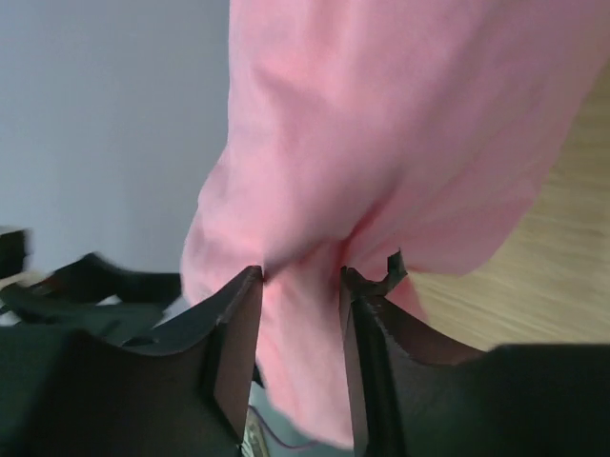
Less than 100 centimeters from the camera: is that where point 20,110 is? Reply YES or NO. YES
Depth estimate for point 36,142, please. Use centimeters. 62.2 centimeters
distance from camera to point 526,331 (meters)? 0.372 meters
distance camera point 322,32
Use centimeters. 12.5 centimeters
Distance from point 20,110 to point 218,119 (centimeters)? 34.3 centimeters
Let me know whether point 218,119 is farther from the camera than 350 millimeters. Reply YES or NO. YES
